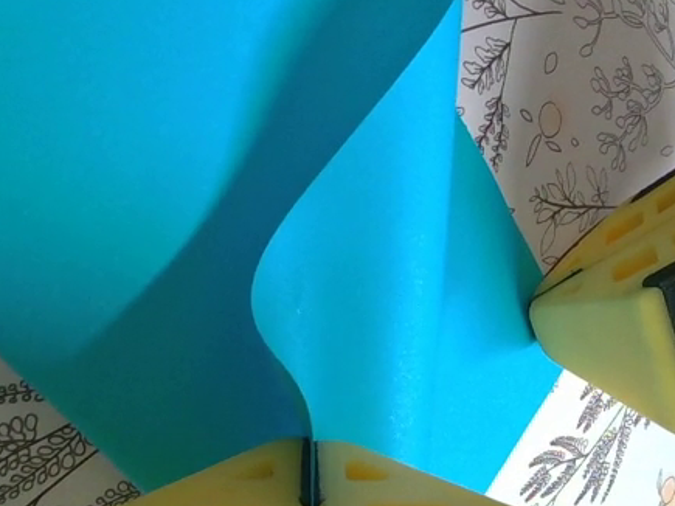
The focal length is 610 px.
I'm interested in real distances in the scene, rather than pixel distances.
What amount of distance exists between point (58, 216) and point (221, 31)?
0.128ft

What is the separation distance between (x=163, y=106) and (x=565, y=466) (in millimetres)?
141

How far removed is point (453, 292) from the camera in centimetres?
13.3

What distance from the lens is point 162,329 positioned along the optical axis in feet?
0.30

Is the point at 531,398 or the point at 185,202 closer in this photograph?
the point at 185,202

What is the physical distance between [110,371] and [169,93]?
4.3 centimetres

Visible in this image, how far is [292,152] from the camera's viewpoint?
0.10 m

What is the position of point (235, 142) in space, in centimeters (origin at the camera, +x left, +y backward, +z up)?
(1.7, -9.8, 1.8)

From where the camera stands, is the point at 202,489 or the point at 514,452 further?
the point at 514,452

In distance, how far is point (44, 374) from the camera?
0.08 metres

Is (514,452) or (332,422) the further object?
(514,452)

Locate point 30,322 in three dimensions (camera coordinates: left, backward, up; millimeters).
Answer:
(43, -81, -10)

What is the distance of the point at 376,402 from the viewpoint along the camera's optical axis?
0.381 ft

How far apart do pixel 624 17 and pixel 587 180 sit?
0.05 metres

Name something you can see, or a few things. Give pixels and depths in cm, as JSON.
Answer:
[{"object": "sheet", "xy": [109, 107], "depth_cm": 8.6}]

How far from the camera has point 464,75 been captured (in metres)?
0.13

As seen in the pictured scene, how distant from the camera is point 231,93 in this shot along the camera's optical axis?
0.320 ft

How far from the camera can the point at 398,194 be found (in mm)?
115
